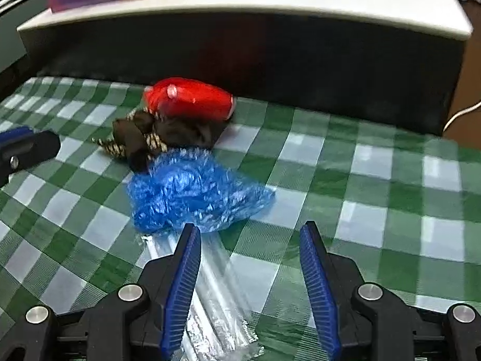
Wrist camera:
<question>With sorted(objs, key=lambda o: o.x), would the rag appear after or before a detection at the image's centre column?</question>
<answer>before</answer>
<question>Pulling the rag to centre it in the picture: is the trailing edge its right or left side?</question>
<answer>left</answer>
